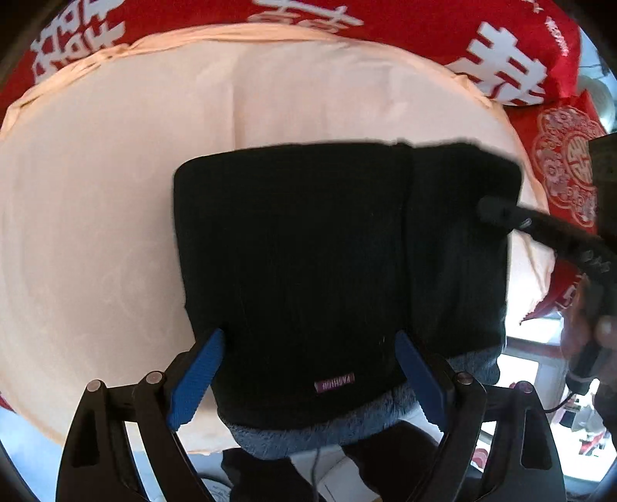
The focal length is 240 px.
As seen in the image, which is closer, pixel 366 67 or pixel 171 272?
pixel 171 272

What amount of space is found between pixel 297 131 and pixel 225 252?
14.0cm

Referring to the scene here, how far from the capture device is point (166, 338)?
0.499 ft

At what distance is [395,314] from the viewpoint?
13.1 centimetres

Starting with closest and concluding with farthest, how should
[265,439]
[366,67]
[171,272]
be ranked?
1. [265,439]
2. [171,272]
3. [366,67]

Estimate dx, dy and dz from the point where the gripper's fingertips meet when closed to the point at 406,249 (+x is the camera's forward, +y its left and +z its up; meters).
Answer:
(0.005, -0.059, 0.042)

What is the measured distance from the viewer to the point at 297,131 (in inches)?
7.63

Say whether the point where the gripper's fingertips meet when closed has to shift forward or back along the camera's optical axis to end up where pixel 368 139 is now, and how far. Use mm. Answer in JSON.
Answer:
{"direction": "forward", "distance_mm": 86}

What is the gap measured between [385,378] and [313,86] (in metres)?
0.270

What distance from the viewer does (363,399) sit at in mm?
123

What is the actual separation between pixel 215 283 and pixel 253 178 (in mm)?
59

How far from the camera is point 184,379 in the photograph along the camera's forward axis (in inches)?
2.73

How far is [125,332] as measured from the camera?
141 mm

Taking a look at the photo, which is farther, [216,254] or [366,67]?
[366,67]

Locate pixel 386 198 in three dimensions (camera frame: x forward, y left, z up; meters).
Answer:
(0.132, -0.046, 0.037)

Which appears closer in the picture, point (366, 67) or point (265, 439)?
point (265, 439)

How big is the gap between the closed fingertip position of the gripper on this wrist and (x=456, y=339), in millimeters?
103

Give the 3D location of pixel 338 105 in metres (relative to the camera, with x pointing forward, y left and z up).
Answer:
(0.209, -0.031, 0.163)

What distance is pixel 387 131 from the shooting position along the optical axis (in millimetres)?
225

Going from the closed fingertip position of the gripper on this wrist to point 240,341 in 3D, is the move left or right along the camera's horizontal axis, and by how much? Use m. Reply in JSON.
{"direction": "left", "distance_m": 0.035}

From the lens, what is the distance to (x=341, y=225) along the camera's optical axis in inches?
4.96

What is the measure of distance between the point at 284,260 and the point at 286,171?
4.9 centimetres

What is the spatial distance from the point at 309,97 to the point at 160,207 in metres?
0.175

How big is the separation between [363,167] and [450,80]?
0.401 meters

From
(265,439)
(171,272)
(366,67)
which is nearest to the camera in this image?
(265,439)

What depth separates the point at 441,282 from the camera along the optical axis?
135 millimetres

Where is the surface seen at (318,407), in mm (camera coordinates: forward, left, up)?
(118, -5, -84)
